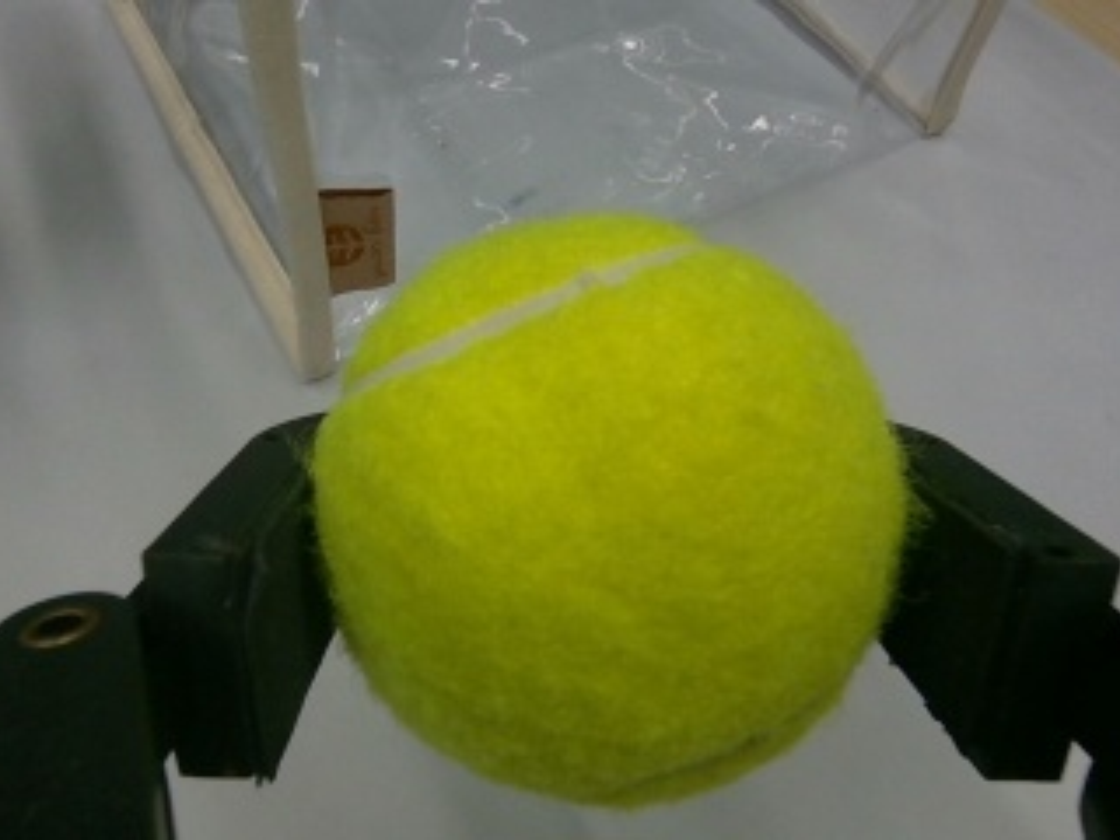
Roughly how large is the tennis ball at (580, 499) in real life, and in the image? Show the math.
Real size ≈ 5.6 cm
Endpoints: (341, 399), (877, 624)
Size in the image = sqrt((877 - 341)^2 + (624 - 399)^2) = 581 px
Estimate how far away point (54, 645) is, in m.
0.061
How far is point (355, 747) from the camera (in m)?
0.168
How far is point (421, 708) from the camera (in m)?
0.072
